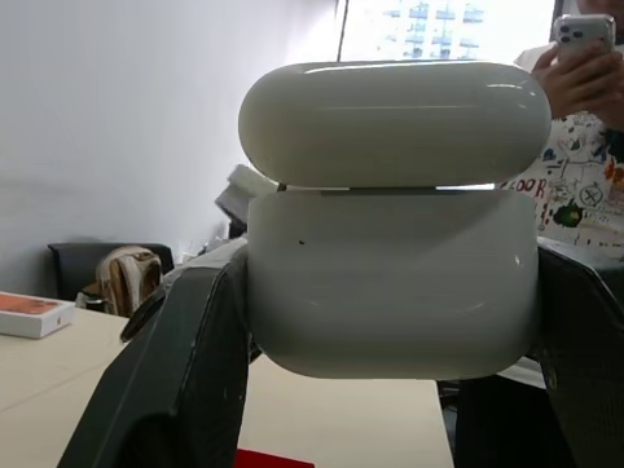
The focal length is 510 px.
which is deeper the surface at column 588, row 159 or the surface at column 277, row 269
In this photo, of the surface at column 588, row 159 and the surface at column 277, row 269, the more distant one is the surface at column 588, row 159.
Determine whether the surface at column 267, row 172 or the surface at column 596, row 140 is closer to the camera.
When the surface at column 267, row 172 and the surface at column 596, row 140 are compared by distance to the camera, the closer is the surface at column 267, row 172.
How far off is the surface at column 398, row 166 from whoever took this picture?
Measured from the camera, the surface at column 398, row 166 is 8.4 cm away.
Distance from camera to the surface at column 299, row 206: does it exceed 20 cm? (yes/no)
No.
For this image, determine the depth of the surface at column 56, row 319.
Measured from the camera, the surface at column 56, row 319 is 73.6 cm away.
The surface at column 299, row 206 is how far from the surface at column 267, row 172?
Between the surface at column 267, row 172 and the surface at column 299, row 206, the distance is 0.8 cm.
